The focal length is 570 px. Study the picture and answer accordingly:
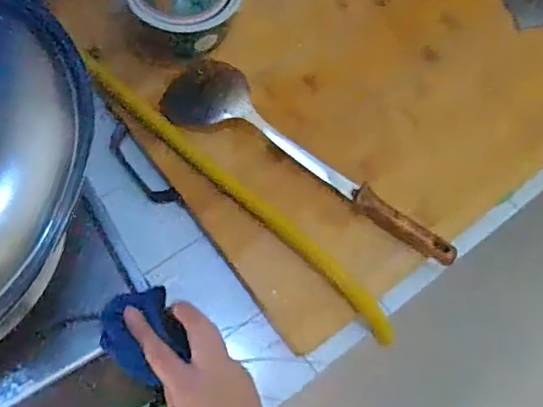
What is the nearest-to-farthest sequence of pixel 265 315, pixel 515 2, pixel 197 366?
pixel 197 366
pixel 265 315
pixel 515 2

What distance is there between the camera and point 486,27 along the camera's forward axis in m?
0.76

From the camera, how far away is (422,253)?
612 millimetres

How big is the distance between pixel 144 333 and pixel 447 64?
51.7cm

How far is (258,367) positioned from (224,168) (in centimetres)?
20.9

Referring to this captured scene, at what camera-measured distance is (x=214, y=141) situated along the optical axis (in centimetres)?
62.1

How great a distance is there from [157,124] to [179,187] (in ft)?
0.24

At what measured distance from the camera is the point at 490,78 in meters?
0.75

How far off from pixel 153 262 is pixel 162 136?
139 mm

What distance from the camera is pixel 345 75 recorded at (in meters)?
0.72

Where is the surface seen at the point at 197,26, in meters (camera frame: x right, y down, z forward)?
(-0.080, -0.189, 0.589)

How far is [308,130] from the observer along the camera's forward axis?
0.68 meters

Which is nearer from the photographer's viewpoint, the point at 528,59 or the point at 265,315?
the point at 265,315

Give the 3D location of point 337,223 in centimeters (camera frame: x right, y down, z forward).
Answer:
(6.9, 2.0, 62.4)

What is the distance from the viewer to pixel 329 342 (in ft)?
1.90

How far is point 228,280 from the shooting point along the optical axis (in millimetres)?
597

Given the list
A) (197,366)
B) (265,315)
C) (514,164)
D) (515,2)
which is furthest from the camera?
(515,2)

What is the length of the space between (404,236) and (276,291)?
0.14 metres

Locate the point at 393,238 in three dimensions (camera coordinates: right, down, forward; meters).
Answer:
(0.125, 0.035, 0.616)

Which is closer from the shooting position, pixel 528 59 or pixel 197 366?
pixel 197 366

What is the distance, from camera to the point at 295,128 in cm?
67.7

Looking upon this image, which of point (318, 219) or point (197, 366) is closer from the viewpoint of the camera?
point (197, 366)

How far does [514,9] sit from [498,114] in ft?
0.51
